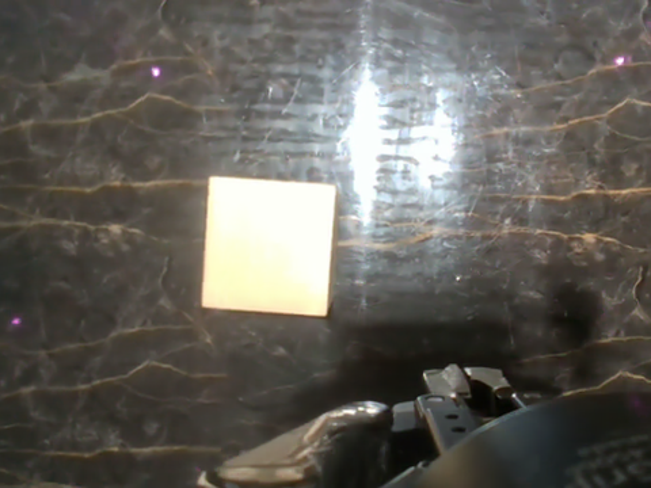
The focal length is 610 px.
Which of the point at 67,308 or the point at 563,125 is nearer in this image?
the point at 563,125

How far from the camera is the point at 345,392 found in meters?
0.34

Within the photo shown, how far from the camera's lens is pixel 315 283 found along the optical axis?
10.94 inches

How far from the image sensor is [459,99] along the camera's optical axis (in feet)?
1.08

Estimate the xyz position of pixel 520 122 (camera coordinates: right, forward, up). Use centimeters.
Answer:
(10.5, 32.8, 6.6)

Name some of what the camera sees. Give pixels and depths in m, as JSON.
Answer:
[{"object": "cube", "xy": [269, 247], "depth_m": 0.279}]

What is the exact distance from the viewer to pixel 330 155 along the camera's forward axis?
0.34m

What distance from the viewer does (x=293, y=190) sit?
27.8 cm

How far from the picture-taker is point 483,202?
0.33m

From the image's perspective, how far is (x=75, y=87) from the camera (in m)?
0.34

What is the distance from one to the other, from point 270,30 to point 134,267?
14.9 cm

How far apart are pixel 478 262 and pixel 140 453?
0.21 metres

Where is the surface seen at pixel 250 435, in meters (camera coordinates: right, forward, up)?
(-0.041, 0.342, -0.106)

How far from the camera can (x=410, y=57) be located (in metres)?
0.33

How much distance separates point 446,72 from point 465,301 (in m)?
0.12

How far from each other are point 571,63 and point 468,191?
0.288 feet
